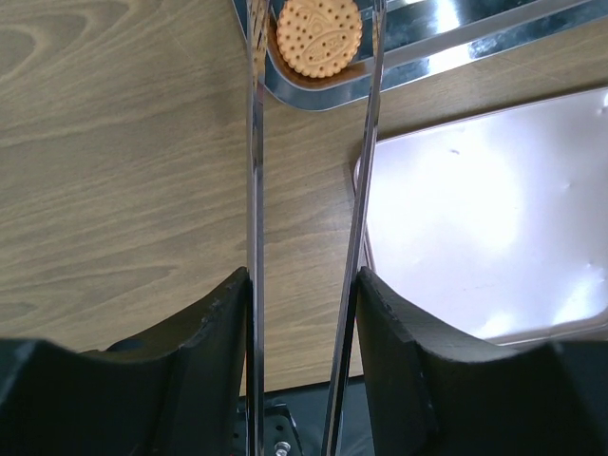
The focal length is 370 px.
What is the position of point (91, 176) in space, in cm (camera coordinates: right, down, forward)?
(-14.9, -3.8, 25.4)

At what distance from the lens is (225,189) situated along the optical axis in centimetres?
25.5

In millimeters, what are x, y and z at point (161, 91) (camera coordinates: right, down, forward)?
(-92, -88, 234)

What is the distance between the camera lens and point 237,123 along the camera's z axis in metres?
0.24

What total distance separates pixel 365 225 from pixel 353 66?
0.336 ft

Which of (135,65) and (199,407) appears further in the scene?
(135,65)

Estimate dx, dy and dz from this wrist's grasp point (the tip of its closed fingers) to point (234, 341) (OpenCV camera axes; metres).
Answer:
(-0.020, 0.016, -0.037)

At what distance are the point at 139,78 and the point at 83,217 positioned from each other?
0.353 feet

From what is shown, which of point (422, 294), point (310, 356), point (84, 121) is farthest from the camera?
point (310, 356)

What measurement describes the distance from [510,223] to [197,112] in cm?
22.6

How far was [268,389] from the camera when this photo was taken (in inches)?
12.46

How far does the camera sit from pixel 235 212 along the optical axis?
261 millimetres

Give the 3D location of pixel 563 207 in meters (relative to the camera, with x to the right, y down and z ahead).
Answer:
(0.177, -0.016, 0.253)

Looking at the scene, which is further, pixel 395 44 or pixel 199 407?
pixel 395 44

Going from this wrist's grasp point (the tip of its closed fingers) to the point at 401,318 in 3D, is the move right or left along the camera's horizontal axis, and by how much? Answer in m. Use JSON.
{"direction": "right", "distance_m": 0.025}

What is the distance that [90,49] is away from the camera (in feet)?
0.74

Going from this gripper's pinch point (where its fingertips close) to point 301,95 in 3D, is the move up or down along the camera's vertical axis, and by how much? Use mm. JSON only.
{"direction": "up", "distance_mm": 99}

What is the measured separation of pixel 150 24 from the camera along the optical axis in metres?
0.22

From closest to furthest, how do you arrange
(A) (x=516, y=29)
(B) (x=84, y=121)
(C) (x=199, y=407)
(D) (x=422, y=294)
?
(C) (x=199, y=407)
(A) (x=516, y=29)
(B) (x=84, y=121)
(D) (x=422, y=294)

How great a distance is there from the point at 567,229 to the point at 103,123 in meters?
0.33

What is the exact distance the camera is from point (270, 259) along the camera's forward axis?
0.894 ft

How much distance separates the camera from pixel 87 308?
0.29m

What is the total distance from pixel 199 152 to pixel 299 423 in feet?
0.81

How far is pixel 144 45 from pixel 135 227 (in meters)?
0.12

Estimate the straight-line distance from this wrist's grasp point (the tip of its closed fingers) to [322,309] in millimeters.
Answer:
144

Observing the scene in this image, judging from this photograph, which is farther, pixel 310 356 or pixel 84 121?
pixel 310 356

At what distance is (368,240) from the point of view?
26.5 centimetres
